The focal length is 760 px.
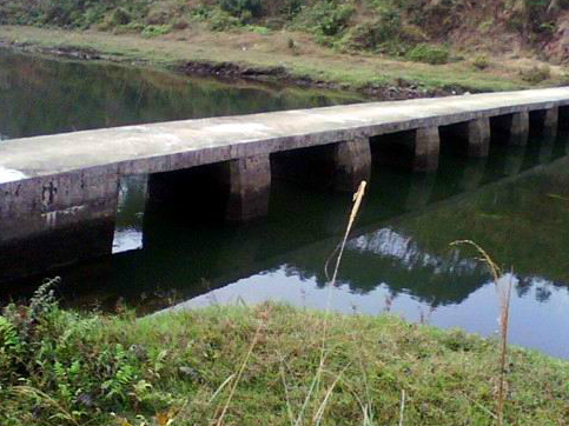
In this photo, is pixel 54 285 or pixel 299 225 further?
pixel 299 225

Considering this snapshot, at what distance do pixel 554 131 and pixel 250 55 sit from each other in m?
12.8

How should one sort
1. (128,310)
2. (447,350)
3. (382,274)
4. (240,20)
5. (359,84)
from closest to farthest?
(447,350) → (128,310) → (382,274) → (359,84) → (240,20)

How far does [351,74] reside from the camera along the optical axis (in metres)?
22.2

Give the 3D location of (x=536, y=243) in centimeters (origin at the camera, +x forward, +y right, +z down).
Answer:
(873, 292, 35)

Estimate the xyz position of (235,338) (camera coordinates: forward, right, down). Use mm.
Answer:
(4098, -264, 672)

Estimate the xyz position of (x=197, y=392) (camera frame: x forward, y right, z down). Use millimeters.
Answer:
(3526, -400, 827)

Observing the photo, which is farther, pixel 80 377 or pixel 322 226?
pixel 322 226

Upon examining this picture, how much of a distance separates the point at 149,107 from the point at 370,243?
973 cm

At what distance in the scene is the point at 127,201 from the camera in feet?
29.1

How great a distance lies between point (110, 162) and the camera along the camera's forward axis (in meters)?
6.43

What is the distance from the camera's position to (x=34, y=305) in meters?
3.80

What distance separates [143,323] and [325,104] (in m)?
14.4

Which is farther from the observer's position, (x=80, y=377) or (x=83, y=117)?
(x=83, y=117)

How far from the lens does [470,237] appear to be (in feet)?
28.7

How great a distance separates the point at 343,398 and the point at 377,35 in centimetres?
2504

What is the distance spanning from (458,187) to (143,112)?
749 cm

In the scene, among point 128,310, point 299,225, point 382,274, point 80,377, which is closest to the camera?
point 80,377

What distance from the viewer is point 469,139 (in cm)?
1308

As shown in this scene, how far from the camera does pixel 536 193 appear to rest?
439 inches

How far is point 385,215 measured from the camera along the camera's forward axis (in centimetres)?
925

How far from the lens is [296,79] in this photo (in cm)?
2284

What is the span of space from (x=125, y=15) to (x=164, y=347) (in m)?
33.3
